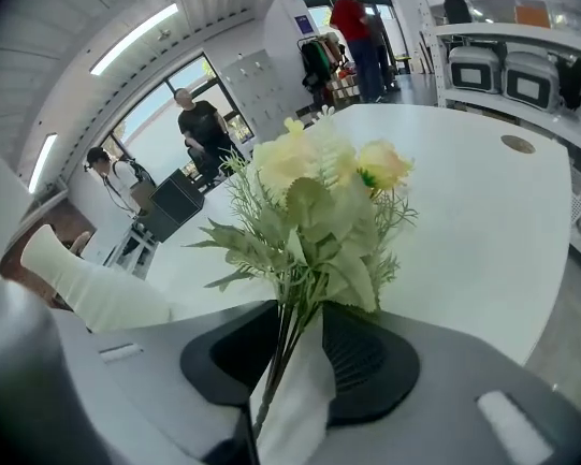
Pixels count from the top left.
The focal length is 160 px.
Of pixel (317, 88) and pixel (180, 102), the one farther from the camera is pixel (317, 88).
The camera is separated from pixel (180, 95) by 131cm.
Taking depth into account, pixel (229, 109) and pixel (180, 95) are 188cm apart.
Compared with pixel (179, 261), pixel (286, 70) is farther from the lens by 204cm.
Pixel (194, 84) appears at a camera distance of 229cm.
From the look of it, pixel (229, 109) is 285cm from the camera.
